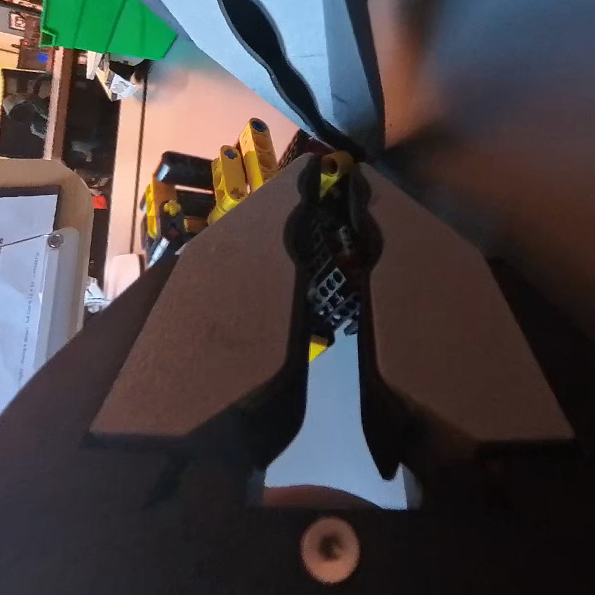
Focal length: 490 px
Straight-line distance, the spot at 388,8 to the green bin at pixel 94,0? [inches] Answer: It comes to 11.6 inches.
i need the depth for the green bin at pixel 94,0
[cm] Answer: About 34.7 centimetres from the camera.
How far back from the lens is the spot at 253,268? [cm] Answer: I'd estimate 9.3 centimetres.
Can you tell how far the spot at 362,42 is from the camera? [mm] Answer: 119 millimetres.
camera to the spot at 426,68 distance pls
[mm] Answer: That's 137 millimetres.
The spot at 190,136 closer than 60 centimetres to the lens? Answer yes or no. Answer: yes
